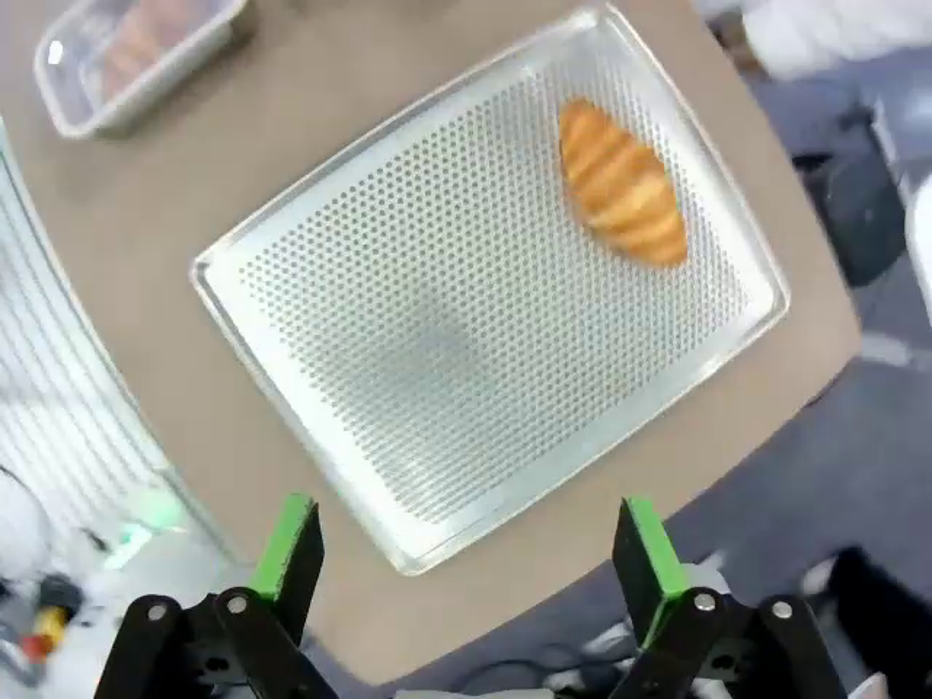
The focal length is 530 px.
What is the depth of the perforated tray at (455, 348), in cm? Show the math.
True span: about 31.0 cm
Edges: (388, 123), (611, 447)
Span in the image = sqrt((611 - 388)^2 + (447 - 123)^2) = 393 px
Depth = focal length * true span / span in the image = 530 * 31.0 / 393 = 41.8 cm
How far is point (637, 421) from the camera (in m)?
0.415
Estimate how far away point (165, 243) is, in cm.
36.9
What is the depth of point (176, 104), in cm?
35.5
